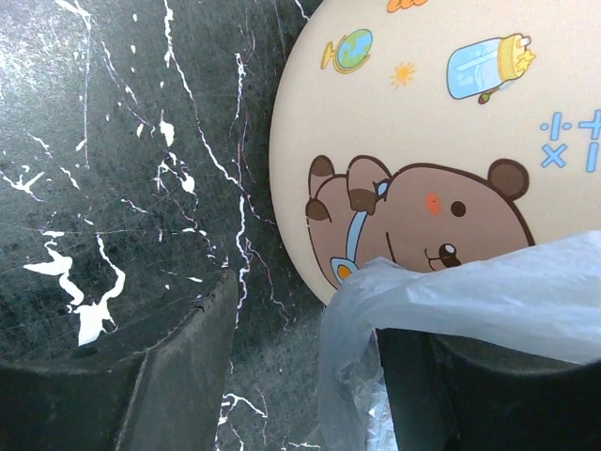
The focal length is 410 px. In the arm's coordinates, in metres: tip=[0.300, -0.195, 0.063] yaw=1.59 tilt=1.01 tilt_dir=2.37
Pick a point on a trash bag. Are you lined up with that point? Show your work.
Trash bag: at (590, 295)
Where the gripper would land if lowered vertically: (218, 250)
Offset right in the image ~ -0.012 m (as if seen from straight overhead; perspective puts the point's pixel right of the landing spot)
Offset up in the image ~ 0.021 m (as if seen from straight overhead; perspective puts the point's pixel below the landing spot)
Image right, in the arm's axes = (cos(yaw), sin(yaw)) = (cos(1.59), sin(1.59)) = (-0.019, 1.000)
Image up, in the arm's axes = (-sin(yaw), cos(yaw)) = (-1.000, -0.019)
Move = offset right * image right + offset up * image up = -0.012 * (-0.019, 1.000) + 0.021 * (-1.000, -0.019) = (-0.021, -0.012) m
New position = tip + move = (0.300, -0.195) + (-0.021, -0.012) = (0.279, -0.207) m
Distance to move = sqrt((-0.021)**2 + (-0.012)**2) = 0.024 m
Lined up (within 0.02 m)? 0.024 >= 0.02, so no
